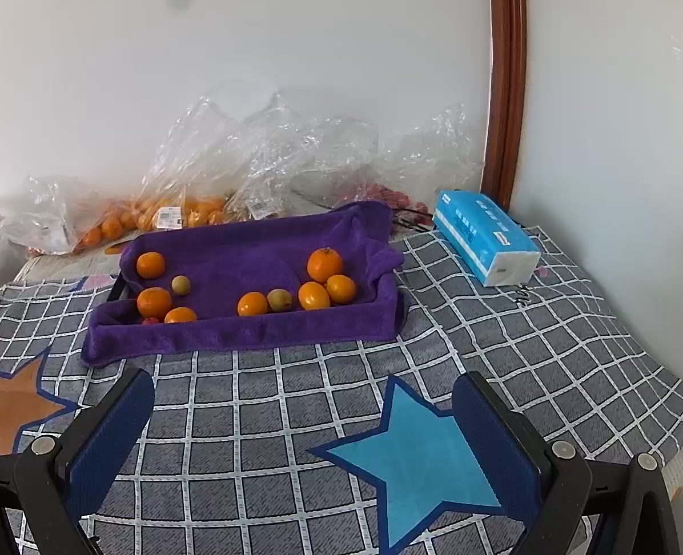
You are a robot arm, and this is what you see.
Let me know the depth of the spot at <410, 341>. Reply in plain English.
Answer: It's roughly 35.5 cm from the lens.
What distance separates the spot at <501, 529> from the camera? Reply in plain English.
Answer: It's roughly 19.5 cm from the lens.
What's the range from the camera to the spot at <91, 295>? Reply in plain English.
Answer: Looks like 39.7 cm.
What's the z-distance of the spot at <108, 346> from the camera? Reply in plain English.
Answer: Around 30.6 cm.
